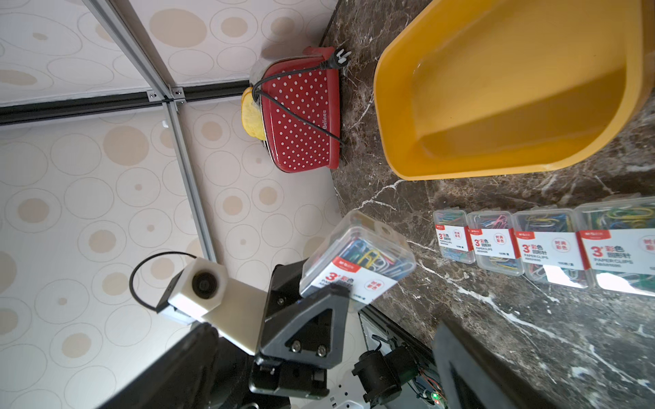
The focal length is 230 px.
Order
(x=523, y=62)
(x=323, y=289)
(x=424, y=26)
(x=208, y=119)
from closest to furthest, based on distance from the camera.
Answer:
(x=323, y=289), (x=523, y=62), (x=424, y=26), (x=208, y=119)

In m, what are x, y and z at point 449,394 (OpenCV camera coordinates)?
(0.046, 0.066, 0.085)

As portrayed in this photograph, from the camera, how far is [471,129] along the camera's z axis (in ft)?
0.927

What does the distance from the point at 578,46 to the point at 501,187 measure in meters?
0.134

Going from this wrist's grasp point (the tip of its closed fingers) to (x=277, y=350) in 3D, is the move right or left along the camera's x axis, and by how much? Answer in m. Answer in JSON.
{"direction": "left", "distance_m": 0.037}

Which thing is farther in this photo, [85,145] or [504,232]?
[85,145]

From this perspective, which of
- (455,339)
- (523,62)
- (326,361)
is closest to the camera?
(455,339)

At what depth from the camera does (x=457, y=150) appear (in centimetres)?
30.6

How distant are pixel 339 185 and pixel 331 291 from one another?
22.61 inches

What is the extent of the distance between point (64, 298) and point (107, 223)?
19.4 cm

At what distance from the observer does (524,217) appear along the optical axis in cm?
23.7

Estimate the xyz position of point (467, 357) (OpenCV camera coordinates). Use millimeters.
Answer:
(46, 47, 74)

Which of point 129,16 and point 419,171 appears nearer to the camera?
point 419,171

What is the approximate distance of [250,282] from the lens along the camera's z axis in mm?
732

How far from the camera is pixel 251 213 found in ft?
2.428

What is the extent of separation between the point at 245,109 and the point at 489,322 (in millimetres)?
601

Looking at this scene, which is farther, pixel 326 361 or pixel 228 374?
pixel 228 374

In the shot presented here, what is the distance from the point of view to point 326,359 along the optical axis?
0.595ft

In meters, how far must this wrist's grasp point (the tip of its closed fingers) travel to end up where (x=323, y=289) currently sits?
0.056

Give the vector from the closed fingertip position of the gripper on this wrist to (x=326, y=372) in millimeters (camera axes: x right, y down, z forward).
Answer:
(-1, 84, 99)

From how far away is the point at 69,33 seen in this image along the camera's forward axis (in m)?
0.413

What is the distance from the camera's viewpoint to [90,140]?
60.8cm

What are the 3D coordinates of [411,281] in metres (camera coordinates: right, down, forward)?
(0.181, 0.157, 0.490)

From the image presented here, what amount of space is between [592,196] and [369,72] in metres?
0.367

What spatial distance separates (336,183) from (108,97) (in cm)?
65.1

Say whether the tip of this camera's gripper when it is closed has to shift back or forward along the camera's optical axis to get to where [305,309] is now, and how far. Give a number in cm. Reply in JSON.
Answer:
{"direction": "forward", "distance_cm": 6.1}

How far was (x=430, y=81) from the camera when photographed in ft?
1.040
